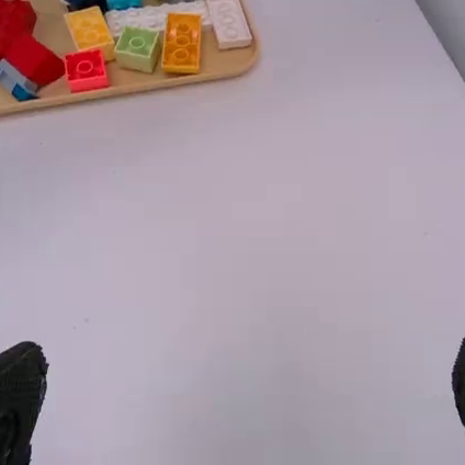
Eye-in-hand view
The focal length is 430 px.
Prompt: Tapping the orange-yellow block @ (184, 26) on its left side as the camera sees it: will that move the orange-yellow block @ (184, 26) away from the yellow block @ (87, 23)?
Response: Yes

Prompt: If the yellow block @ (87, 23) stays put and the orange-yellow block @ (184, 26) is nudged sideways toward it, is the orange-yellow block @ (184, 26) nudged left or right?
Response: Left

